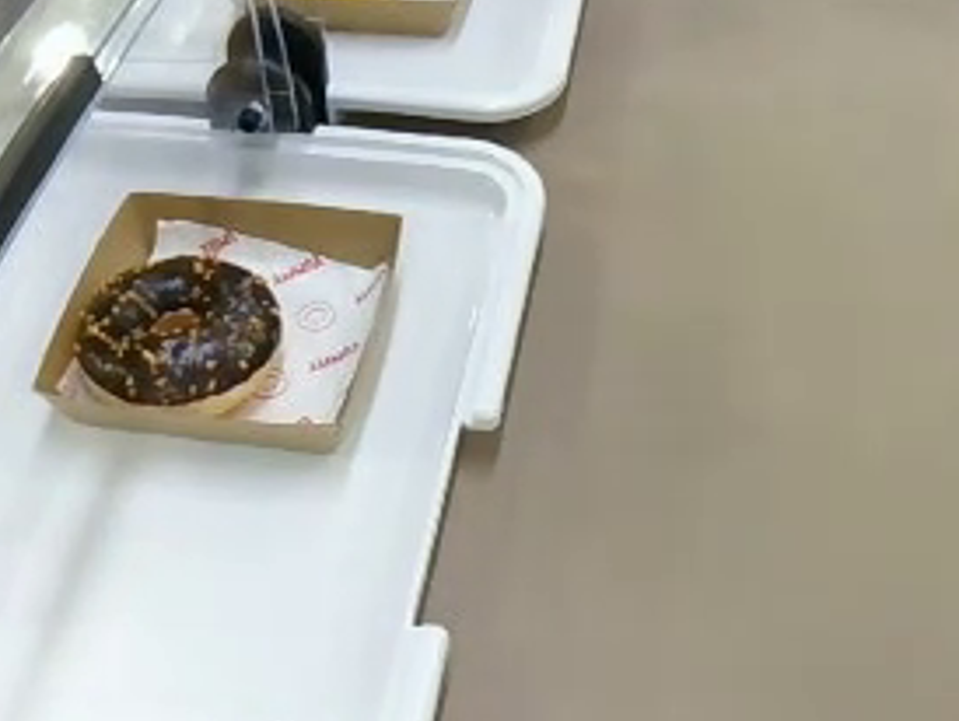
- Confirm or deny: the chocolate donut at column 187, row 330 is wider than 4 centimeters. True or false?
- True
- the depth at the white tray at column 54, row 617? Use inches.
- It's about 19.1 inches away.
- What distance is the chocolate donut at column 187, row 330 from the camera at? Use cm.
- Roughly 55.1 centimeters.
